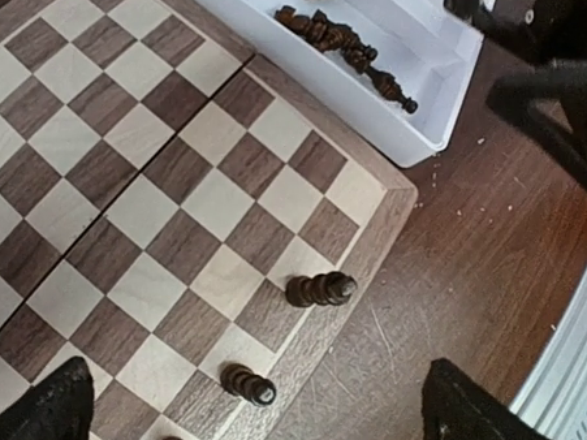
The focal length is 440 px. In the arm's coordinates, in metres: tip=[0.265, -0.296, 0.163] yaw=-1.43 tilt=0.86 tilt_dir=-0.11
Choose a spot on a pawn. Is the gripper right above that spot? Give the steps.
Pawn: pixel (328, 289)
Spot straight below the gripper: (188, 356)
Error right in the picture ≈ 0.055 m
Error up in the picture ≈ 0.034 m
Picture right, in the arm's axes = (cos(yaw), sin(yaw)) = (cos(-1.43), sin(-1.43)) = (0.140, -0.990)
Picture up, in the arm's axes = (-sin(yaw), cos(yaw)) = (0.990, 0.140)
Move = error right · picture right + error up · picture up = 0.055 · (0.140, -0.990) + 0.034 · (0.990, 0.140) = (0.041, -0.050) m
New position = tip + move = (0.265, -0.296) + (0.041, -0.050) = (0.306, -0.346) m
Distance to move = √(0.041² + (-0.050)²) = 0.065 m
Lined up (within 0.02 m)? 0.065 ≥ 0.02, so no
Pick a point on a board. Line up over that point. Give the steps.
Board: pixel (111, 193)
Spot straight below the gripper: (188, 356)
Error right in the picture ≈ -0.046 m
Error up in the picture ≈ 0.082 m
Picture right, in the arm's axes = (cos(yaw), sin(yaw)) = (cos(-1.43), sin(-1.43)) = (0.140, -0.990)
Picture up, in the arm's axes = (-sin(yaw), cos(yaw)) = (0.990, 0.140)
Move = error right · picture right + error up · picture up = -0.046 · (0.140, -0.990) + 0.082 · (0.990, 0.140) = (0.075, 0.057) m
New position = tip + move = (0.265, -0.296) + (0.075, 0.057) = (0.340, -0.239) m
Distance to move = √(0.075² + 0.057²) = 0.094 m
Already lined up (within 0.02 m)? 0.094 ≥ 0.02, so no
